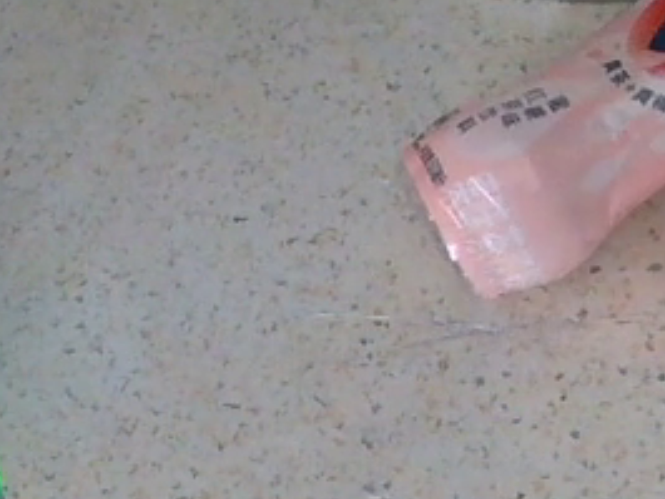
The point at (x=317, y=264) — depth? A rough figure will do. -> Around 0.37 metres
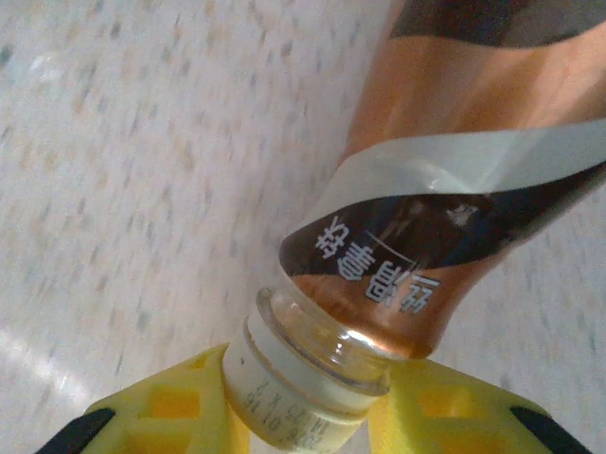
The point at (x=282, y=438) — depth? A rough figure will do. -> Around 0.07 metres
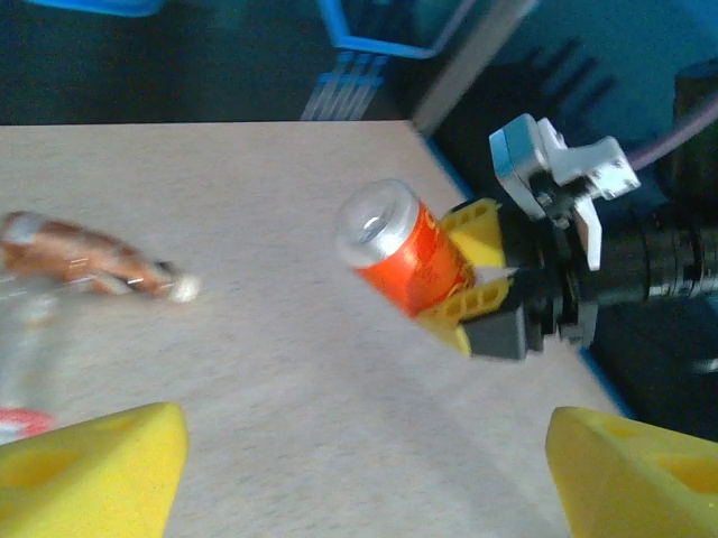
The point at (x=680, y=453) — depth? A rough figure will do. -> Around 0.07 metres
